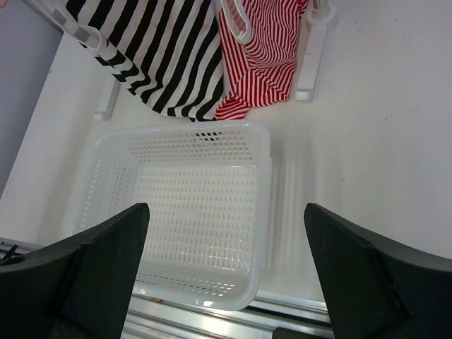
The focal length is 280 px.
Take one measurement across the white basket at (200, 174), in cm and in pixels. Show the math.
True size ~ 26.6 cm
Edge pixels: (159, 297), (184, 124)
Size in pixels = sqrt((184 - 159)**2 + (297 - 124)**2) = 175 px
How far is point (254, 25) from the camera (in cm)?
38.1
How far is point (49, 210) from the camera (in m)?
0.660
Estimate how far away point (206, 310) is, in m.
0.454
